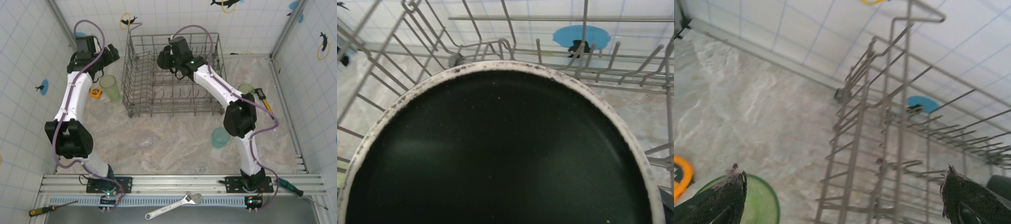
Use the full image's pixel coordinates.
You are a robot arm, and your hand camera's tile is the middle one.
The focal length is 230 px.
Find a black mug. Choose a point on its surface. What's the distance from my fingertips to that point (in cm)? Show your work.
Where the fingertips would meet: pixel (499, 169), depth ≈ 9.5 cm
Black mug: pixel (498, 150), depth ≈ 6.1 cm
Forward = object depth − fingertip depth = 6.1 − 9.5 = -3.4 cm
Right of the fingertips ≈ -0.1 cm
Down from the fingertips ≈ -1.8 cm
Distance = √(forward² + right² + down²) = √((-3.4)² + (-0.1)² + (-1.8)²) = 3.8 cm
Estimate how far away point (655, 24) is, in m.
0.309
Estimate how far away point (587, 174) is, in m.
0.061
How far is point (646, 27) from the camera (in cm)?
31.7
